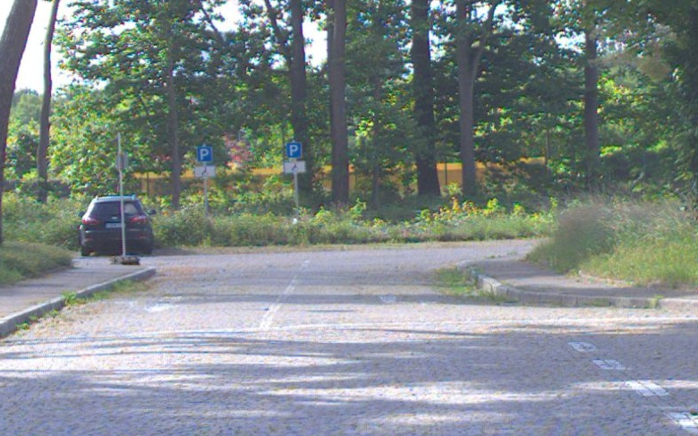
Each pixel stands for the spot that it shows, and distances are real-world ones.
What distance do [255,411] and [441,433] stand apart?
244cm

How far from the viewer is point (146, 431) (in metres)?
18.7

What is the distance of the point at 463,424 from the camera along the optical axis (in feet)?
61.3

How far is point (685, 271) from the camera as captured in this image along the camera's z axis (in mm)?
40631

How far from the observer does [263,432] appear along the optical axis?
60.3ft

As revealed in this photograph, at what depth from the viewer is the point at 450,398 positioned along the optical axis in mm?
20654

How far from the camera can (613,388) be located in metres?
21.4

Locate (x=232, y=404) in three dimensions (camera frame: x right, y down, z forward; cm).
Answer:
(-79, 125, 2084)

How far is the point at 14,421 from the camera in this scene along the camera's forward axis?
1981 cm

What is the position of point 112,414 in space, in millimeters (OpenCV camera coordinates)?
(-1578, 1298, 20501)

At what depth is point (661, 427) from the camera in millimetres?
18219

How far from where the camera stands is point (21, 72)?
195 feet

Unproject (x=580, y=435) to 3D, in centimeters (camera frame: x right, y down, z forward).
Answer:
(134, 125, 1777)
